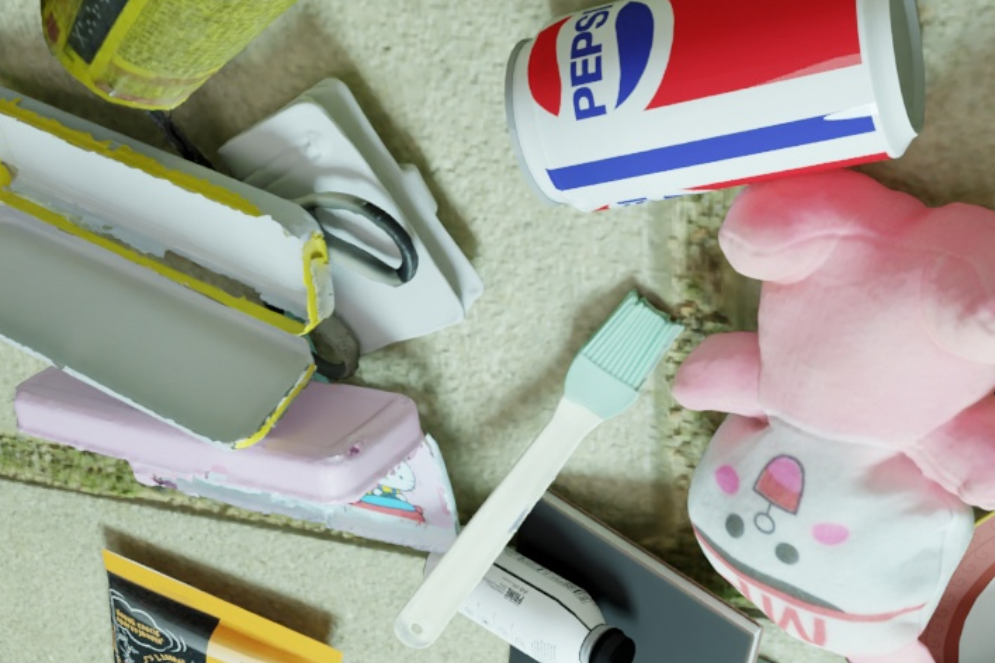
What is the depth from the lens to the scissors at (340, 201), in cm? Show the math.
Edges: (169, 111), (345, 381)
True size parallel to the image plane: about 14.0 cm
Size in pixels = sqrt((345 - 169)^2 + (381 - 111)^2) = 322 px
Focal length: about 1290 px
Depth = focal length * true size / size in pixels = 1290 * 14.0 / 322 = 56.1 cm
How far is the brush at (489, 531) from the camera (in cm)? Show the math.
Edges: (658, 310), (401, 642)
True size parallel to the image plane: about 19.4 cm
Size in pixels = sqrt((658 - 401)^2 + (642 - 310)^2) = 420 px
Depth = focal length * true size / size in pixels = 1290 * 19.4 / 420 = 59.6 cm
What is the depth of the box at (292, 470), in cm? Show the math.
Edges: (14, 392), (453, 490)
True size parallel to the image plane: about 21.9 cm
Size in pixels = sqrt((453 - 14)^2 + (490 - 392)^2) = 450 px
Depth = focal length * true size / size in pixels = 1290 * 21.9 / 450 = 62.8 cm
